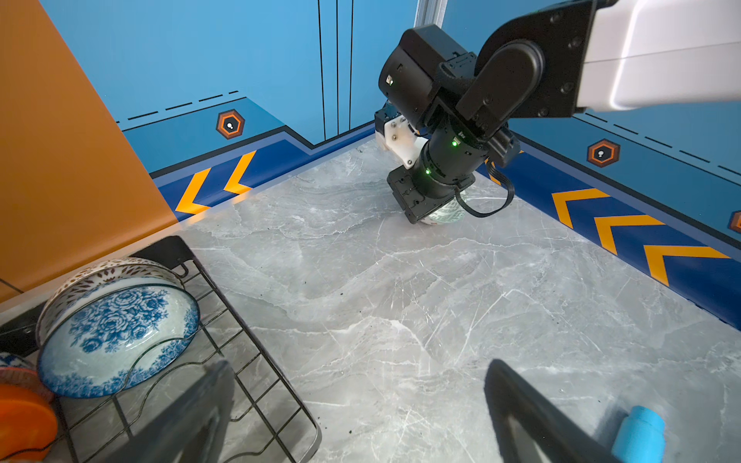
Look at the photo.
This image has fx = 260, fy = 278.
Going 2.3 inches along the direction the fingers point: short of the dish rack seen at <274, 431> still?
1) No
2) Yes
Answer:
2)
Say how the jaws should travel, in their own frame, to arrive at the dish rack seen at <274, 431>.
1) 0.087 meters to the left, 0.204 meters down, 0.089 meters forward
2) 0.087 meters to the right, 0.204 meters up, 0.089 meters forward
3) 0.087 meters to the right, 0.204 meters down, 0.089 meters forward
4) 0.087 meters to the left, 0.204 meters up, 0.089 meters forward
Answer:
1)
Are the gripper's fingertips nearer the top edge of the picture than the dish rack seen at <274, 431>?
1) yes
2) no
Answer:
1)
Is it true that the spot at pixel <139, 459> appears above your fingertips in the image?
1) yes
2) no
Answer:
2)
